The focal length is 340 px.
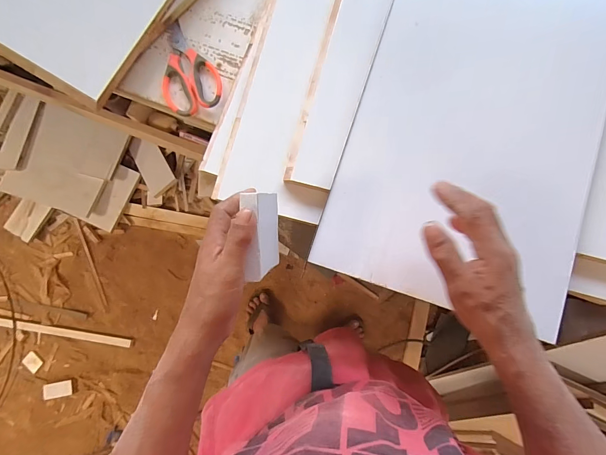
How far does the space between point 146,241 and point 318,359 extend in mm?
1095

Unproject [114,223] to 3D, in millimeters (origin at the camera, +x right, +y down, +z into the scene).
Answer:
(-693, -14, 1266)

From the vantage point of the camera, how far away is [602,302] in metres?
0.431

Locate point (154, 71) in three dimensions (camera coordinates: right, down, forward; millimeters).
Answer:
(-224, -236, 519)

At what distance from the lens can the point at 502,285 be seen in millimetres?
267

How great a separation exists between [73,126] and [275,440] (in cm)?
134.7

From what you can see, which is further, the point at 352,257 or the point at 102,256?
the point at 102,256

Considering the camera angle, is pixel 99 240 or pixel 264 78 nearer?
pixel 264 78

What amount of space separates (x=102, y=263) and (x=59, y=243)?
7.36 inches

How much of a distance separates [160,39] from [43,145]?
3.357 ft

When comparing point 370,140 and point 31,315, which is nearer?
point 370,140

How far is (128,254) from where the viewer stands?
1295 millimetres

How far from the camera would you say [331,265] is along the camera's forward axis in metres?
0.394

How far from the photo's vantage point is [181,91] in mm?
513

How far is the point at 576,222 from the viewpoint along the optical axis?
0.382m

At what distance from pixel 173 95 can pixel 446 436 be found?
0.542 meters

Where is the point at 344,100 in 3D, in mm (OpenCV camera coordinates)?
(53, -159, 423)

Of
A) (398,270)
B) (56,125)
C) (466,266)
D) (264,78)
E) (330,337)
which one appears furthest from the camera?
(56,125)

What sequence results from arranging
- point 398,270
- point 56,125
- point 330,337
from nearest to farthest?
point 398,270, point 330,337, point 56,125

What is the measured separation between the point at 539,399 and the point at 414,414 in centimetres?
11.1

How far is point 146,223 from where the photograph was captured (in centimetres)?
129.0

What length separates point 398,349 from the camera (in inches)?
47.00

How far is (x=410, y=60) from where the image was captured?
42.2cm
